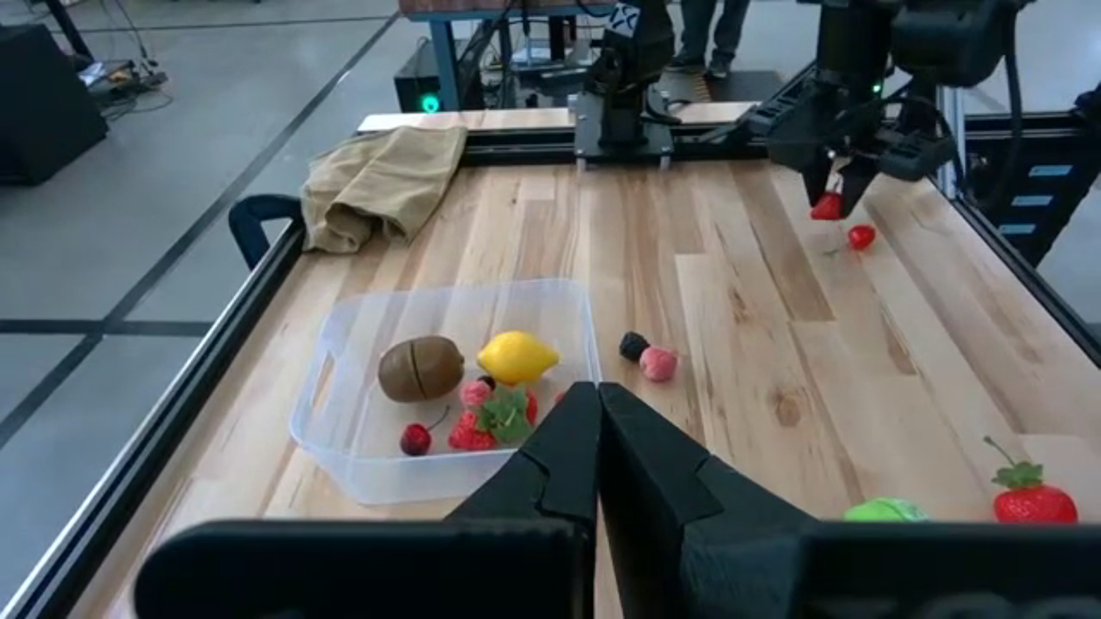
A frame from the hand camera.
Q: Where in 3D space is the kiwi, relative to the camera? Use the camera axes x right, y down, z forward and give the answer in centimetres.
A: (-10.1, 3.9, 42.6)
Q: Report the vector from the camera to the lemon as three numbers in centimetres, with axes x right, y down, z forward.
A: (-2.8, 3.3, 42.7)
